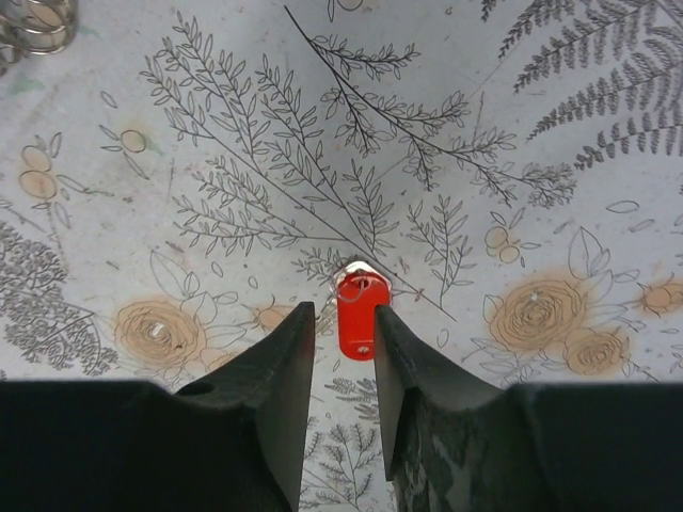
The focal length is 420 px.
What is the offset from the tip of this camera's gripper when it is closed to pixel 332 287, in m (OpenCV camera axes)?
(-0.005, -0.007, 0.028)

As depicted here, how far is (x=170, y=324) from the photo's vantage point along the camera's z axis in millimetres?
186

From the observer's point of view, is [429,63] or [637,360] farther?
[637,360]

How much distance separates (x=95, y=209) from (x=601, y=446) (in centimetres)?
17.3

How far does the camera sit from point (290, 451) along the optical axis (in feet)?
0.30

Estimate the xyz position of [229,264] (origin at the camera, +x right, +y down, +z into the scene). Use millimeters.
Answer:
(-47, 1, 170)

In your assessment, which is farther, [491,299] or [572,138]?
[491,299]

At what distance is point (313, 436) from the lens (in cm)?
22.6

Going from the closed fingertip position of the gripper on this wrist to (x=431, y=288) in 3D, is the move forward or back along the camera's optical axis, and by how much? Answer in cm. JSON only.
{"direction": "forward", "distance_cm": 2.9}

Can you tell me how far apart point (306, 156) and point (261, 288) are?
2.38 inches

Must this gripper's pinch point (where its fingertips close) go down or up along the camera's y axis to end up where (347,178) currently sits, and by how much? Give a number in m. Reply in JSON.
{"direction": "up", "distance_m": 0.049}

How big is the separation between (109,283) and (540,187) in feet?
0.58

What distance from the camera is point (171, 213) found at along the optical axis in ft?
0.52

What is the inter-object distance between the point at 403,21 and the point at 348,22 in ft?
0.06

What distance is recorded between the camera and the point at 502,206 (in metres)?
0.16

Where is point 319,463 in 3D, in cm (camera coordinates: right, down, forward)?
(-1.5, 11.6, 23.8)

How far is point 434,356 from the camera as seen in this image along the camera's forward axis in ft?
0.31

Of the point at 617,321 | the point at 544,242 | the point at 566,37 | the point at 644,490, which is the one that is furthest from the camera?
the point at 617,321

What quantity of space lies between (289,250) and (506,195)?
8.6cm

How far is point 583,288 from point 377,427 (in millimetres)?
123

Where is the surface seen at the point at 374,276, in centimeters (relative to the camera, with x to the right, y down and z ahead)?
(1.2, 0.7, 17.3)

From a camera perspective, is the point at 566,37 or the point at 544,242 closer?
the point at 566,37

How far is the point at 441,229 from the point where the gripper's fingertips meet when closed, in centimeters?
5.2

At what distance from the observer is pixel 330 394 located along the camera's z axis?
210 millimetres

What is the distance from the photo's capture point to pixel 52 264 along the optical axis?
0.17 meters

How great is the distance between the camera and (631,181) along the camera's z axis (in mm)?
156

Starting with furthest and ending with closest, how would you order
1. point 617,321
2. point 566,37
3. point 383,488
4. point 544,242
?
point 383,488
point 617,321
point 544,242
point 566,37
